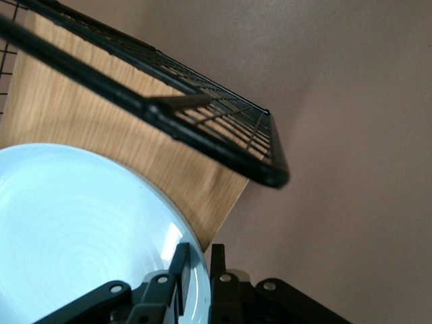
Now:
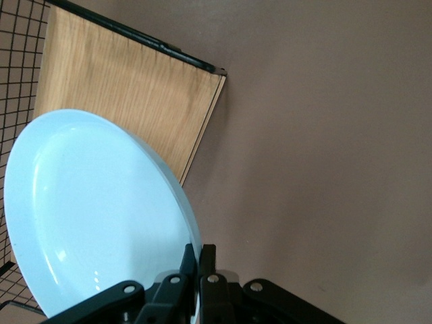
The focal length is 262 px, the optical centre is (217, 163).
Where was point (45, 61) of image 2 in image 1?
[15, 86]
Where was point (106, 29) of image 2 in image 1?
[103, 50]
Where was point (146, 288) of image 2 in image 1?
moved
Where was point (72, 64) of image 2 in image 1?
[50, 94]
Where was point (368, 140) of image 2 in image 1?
out of view
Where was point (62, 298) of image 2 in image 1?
out of view
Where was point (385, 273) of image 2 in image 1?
out of view
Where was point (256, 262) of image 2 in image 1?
out of view
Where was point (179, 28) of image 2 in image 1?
[218, 53]
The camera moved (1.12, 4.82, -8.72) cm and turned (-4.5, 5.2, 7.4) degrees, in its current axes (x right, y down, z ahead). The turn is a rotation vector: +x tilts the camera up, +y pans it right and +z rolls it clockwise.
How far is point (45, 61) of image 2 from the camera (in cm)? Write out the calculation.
In image 1: (15, 86)
Lens distortion: small
With the camera's turn undone = (15, 86) rotated by (4.5, -5.2, -7.4) degrees = (-42, 87)
Shift in x = -42 - 45 = -87 px
Pixels from centre = -42 - 217 = -259 px
Depth = (focal length × move right - pixels from centre × move ahead) / shift = (262 × 1.12 - (-259) × (-8.72)) / (-87) = (293.44 - 2258.48) / (-87) = -1965.04 / (-87) = 22.6 cm
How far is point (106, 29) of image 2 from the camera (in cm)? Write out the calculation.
In image 1: (103, 50)
Lens distortion: small
With the camera's turn undone = (103, 50) rotated by (4.5, -5.2, -7.4) degrees = (52, 37)
Shift in x = 52 - 106 = -54 px
Pixels from centre = 52 - 217 = -165 px
Depth = (focal length × move right - pixels from centre × move ahead) / shift = (262 × 1.12 - (-165) × (-8.72)) / (-54) = (293.44 - 1438.8) / (-54) = -1145.36 / (-54) = 21.2 cm
